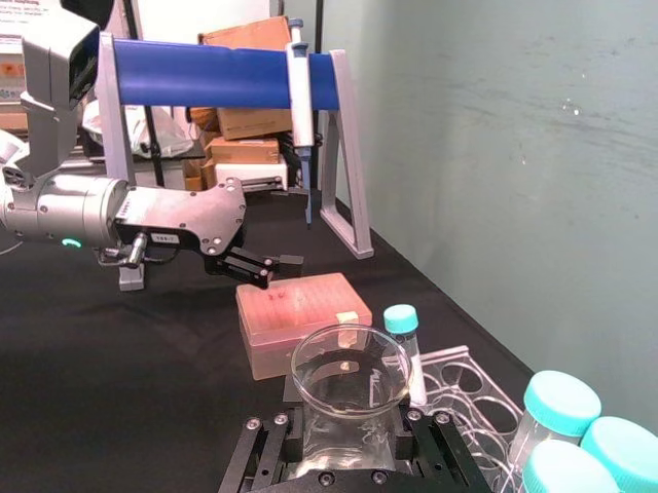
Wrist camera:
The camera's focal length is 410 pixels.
please estimate depth for the spot at (x=272, y=190)
I need it in inches.
13.9 in from the camera.
At what distance from the camera does the spot at (x=404, y=27) appear? I need it in inches.
It's roughly 45.2 in from the lens.
depth of the spot at (x=217, y=320)
I need it in inches.
Maybe 17.3 in.
